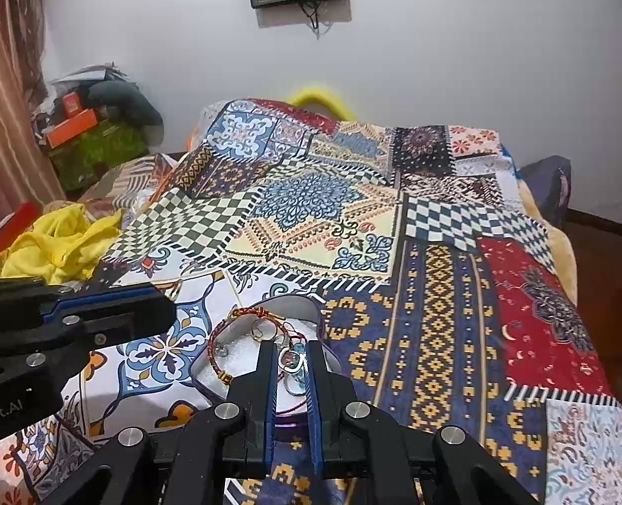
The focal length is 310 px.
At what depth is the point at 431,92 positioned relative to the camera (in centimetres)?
115.0

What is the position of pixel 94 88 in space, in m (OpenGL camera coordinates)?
(-1.086, 0.891, -1.144)

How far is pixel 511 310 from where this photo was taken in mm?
212

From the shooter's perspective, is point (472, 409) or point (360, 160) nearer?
point (472, 409)

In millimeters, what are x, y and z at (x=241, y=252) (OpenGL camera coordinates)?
(-70, 0, -309)

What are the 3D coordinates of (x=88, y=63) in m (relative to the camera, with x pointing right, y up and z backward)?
(-1.340, 1.236, -1.281)

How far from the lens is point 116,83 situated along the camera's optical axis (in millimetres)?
1220

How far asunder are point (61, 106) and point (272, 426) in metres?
1.745

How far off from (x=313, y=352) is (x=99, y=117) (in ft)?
5.581

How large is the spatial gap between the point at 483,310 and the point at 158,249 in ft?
1.018

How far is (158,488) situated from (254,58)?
60.40 inches

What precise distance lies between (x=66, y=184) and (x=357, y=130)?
1.650 metres

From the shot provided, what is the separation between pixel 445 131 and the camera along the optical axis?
0.637 m

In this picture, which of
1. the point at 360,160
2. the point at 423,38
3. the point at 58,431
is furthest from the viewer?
the point at 423,38

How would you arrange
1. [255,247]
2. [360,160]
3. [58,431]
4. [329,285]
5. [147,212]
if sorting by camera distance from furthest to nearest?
[360,160] → [147,212] → [255,247] → [329,285] → [58,431]

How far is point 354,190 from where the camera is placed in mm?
365

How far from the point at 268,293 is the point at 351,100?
4.140 ft

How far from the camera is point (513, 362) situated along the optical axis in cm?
17.6

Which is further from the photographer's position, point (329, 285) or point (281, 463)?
point (329, 285)

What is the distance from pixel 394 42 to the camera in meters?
1.048

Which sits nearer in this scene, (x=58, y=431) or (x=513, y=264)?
(x=58, y=431)

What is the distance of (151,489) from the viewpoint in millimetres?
50

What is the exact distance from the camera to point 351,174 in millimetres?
539
